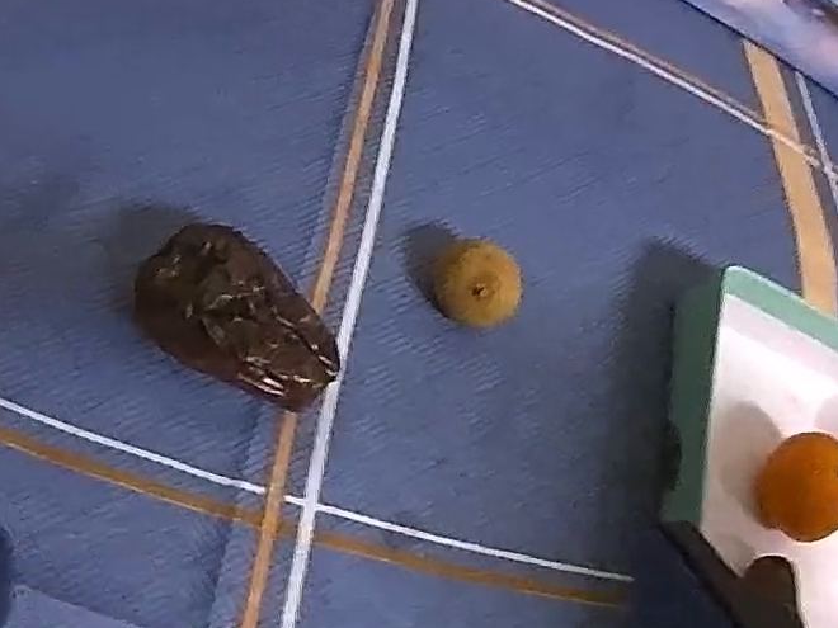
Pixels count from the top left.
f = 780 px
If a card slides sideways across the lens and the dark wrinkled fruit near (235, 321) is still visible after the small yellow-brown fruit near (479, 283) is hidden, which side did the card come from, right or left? right
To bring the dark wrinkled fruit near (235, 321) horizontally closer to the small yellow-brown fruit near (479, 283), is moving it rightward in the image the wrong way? no
